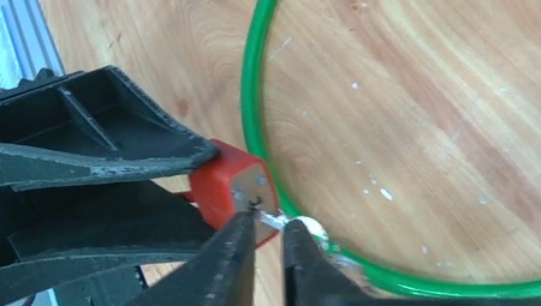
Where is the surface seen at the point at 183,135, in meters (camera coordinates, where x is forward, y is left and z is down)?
(0.191, 0.032, -0.007)

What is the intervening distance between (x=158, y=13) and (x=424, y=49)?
266 millimetres

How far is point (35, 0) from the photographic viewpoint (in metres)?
0.64

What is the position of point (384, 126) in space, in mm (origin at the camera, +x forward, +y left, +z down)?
(299, -66, -15)

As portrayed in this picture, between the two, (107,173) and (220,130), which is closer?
(107,173)

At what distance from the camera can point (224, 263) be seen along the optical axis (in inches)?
4.18

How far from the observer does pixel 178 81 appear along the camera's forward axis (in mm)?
433

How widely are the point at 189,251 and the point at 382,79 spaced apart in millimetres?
164

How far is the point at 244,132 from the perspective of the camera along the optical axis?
359 mm

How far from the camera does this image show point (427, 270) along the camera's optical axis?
269 millimetres

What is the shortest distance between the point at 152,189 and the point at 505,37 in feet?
0.63

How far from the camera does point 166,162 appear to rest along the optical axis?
0.18 meters

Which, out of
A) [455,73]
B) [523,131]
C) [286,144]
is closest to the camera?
[523,131]

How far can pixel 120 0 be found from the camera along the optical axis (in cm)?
51.0

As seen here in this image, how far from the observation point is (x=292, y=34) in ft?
1.17

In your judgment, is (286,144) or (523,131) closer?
(523,131)

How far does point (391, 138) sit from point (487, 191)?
63 mm

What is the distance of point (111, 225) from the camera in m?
0.22

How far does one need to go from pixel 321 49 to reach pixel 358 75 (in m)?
0.04

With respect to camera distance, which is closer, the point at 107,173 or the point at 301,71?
the point at 107,173

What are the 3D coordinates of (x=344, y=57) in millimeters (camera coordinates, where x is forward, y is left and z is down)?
(324, -47, -60)

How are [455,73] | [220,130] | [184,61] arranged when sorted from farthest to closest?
[184,61]
[220,130]
[455,73]
